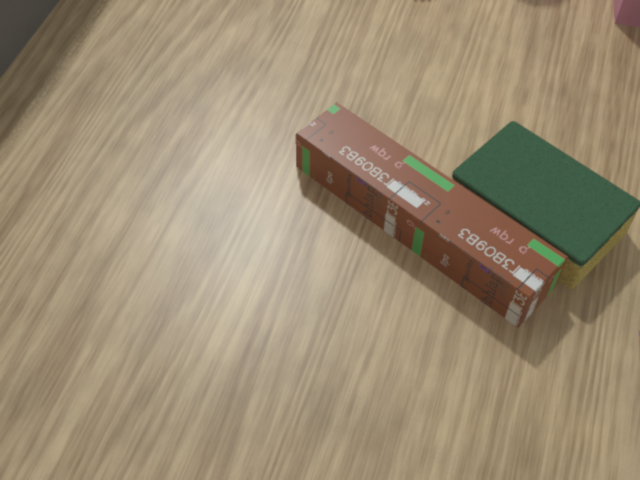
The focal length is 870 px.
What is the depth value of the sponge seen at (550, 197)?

58.5cm or so.

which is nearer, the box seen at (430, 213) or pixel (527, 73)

Going with the box seen at (430, 213).

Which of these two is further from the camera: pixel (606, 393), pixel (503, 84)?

Pixel (503, 84) sits farther back.

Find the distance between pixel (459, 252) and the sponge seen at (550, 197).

They're about 7.9cm apart.

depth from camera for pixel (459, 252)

Around 55.8cm.

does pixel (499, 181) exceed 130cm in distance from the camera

Nope

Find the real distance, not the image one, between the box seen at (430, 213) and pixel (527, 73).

Roughly 20.0cm in a straight line.

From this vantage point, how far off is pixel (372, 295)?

Somewhere near 57.8cm.

